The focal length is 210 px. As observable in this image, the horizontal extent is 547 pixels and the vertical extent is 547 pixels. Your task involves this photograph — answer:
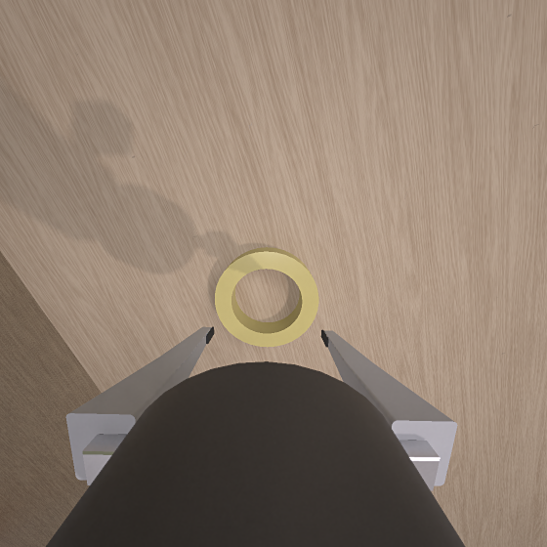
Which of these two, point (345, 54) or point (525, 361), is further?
point (525, 361)

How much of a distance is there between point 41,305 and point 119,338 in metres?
0.096

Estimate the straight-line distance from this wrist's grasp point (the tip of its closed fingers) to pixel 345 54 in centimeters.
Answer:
24.1

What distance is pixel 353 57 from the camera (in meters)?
0.179

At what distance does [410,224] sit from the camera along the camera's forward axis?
0.221m

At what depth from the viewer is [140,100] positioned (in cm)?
18.8

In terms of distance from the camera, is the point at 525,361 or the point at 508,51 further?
the point at 525,361

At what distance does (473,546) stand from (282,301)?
64.0cm

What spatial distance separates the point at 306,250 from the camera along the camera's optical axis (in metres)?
0.229

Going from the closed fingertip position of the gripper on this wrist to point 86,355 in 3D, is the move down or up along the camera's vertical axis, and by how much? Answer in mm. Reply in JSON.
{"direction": "down", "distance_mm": 66}

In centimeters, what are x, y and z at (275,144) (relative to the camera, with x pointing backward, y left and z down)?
(-19.9, -0.2, -12.4)

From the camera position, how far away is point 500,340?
0.263 metres

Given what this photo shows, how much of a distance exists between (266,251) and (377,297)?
146 millimetres

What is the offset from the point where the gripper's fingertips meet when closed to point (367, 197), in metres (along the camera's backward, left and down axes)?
(-0.068, -0.101, -0.118)

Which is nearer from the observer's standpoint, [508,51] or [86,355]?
[508,51]

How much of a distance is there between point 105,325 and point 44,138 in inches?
8.02

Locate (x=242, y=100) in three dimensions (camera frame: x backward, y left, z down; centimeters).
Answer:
(-18.8, 2.8, -15.8)

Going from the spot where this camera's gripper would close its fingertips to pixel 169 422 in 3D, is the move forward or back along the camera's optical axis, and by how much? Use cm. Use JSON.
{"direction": "back", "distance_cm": 10.8}

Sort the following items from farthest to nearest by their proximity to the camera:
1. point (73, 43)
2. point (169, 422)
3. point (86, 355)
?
point (86, 355) > point (73, 43) > point (169, 422)

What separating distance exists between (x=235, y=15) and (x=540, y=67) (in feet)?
0.874

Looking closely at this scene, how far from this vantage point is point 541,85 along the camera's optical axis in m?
0.184

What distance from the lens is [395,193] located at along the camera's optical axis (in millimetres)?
212

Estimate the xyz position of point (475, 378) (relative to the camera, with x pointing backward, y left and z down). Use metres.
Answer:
(-0.281, -0.273, 0.142)

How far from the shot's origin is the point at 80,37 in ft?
0.576

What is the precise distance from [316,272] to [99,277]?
25.1cm

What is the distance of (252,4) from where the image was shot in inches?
6.65

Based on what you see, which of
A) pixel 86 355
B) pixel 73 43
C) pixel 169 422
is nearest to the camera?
pixel 169 422
